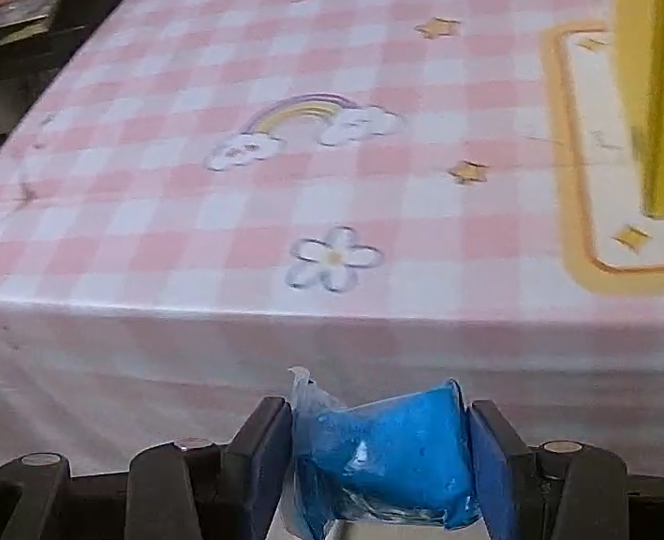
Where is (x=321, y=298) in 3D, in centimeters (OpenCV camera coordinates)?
(-0.5, 1.2, 30.0)

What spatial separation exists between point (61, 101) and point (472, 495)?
0.463m

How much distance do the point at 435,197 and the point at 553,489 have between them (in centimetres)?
24.4

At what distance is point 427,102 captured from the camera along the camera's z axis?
378mm

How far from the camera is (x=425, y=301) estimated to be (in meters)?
0.286

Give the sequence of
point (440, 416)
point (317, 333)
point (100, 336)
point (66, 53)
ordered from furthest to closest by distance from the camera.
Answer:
point (66, 53) > point (100, 336) > point (317, 333) > point (440, 416)

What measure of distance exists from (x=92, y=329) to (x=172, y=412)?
0.072m

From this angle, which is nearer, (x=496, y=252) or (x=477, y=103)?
(x=496, y=252)

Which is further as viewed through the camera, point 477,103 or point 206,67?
point 206,67

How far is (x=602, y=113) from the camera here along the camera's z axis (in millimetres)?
340

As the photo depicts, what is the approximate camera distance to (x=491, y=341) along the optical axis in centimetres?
28.0

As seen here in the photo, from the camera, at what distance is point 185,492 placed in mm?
83

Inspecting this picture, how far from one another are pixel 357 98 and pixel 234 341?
0.163 metres

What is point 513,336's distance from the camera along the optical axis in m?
0.275

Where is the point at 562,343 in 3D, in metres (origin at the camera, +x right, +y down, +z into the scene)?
(0.092, 0.030, 0.271)

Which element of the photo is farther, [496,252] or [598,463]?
[496,252]

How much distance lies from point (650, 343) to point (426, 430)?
0.166 m

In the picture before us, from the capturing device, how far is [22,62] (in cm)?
60.5

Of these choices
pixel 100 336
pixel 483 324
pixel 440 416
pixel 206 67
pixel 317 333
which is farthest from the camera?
pixel 206 67

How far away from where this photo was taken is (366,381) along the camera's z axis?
31.4 cm

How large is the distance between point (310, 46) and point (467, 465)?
37.4 cm

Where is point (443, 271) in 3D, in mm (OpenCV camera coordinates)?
(47, 1, 294)

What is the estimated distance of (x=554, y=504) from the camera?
3.52 inches
